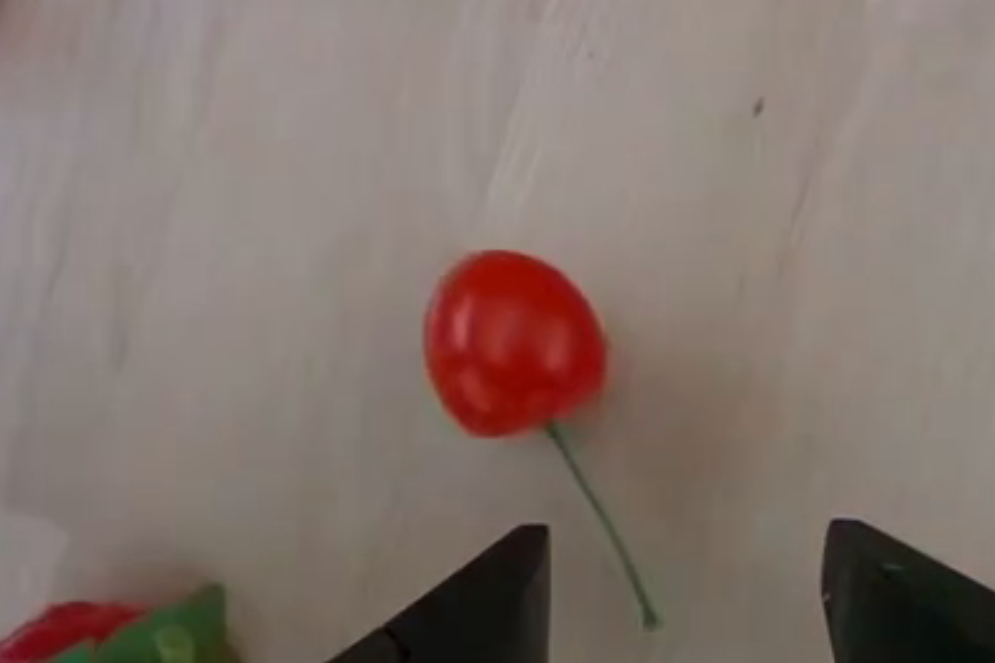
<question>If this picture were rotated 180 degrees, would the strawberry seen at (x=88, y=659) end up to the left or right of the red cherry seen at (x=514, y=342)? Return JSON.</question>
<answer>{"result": "right"}</answer>
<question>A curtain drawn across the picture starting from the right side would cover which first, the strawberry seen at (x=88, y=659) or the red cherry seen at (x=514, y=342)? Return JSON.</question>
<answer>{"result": "the red cherry"}</answer>
